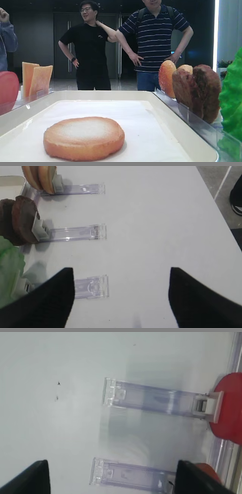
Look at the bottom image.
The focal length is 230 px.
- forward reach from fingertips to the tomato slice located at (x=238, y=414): 5in.
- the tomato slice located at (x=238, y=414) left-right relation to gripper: Right.
